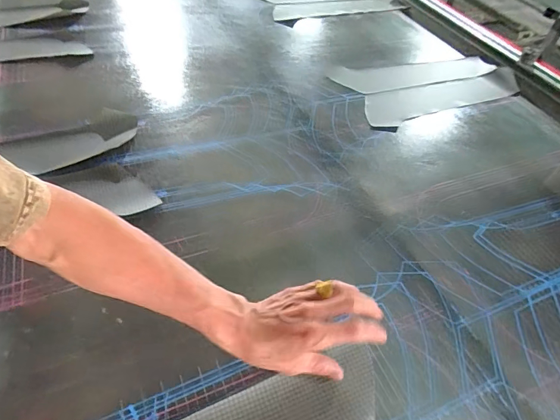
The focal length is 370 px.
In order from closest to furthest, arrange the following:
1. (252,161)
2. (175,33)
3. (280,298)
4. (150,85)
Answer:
(280,298) < (252,161) < (175,33) < (150,85)

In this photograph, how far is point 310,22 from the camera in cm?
95.6

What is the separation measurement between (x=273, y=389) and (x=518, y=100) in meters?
0.77

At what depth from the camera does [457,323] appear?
1.487 ft

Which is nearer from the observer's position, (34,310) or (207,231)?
(34,310)

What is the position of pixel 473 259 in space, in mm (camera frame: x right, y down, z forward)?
(270, 69, 515)

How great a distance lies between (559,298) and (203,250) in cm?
47.4

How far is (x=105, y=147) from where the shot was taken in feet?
1.97

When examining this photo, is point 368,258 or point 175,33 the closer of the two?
point 368,258

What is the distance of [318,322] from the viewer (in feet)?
1.18

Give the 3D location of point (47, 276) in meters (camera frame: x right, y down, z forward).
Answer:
(-0.278, 0.080, 0.450)

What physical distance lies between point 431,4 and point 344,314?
999mm

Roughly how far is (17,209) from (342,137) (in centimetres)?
50.8

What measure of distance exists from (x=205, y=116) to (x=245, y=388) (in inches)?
18.57

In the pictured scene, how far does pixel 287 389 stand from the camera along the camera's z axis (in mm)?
386

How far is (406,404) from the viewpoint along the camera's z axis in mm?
389

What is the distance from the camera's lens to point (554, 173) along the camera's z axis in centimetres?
61.8

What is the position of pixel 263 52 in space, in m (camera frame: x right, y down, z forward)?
(-0.036, -0.359, 0.845)

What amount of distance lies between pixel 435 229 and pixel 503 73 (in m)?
0.50

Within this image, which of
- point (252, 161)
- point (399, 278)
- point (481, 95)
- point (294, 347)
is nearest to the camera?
point (294, 347)

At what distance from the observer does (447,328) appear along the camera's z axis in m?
0.45

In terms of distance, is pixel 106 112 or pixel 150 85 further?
pixel 150 85

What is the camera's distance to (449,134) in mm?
683
